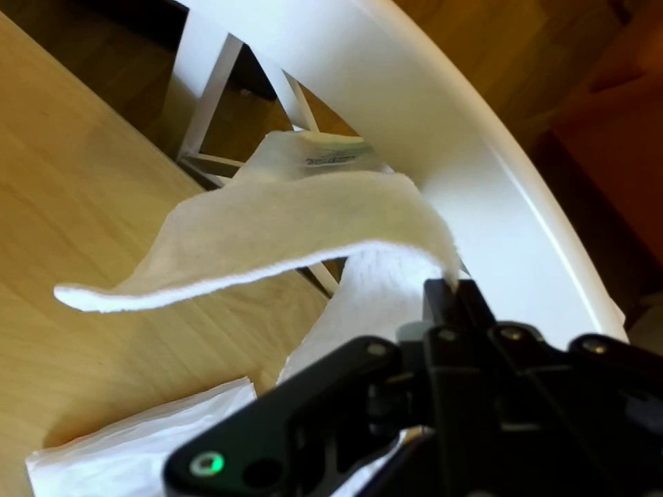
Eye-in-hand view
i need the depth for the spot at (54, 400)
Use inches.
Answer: 15.3
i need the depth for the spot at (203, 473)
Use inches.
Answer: 3.3
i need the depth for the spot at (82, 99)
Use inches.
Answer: 15.5
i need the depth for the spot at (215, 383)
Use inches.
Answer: 16.4
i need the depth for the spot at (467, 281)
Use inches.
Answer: 6.4
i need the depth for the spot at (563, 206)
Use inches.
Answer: 54.5
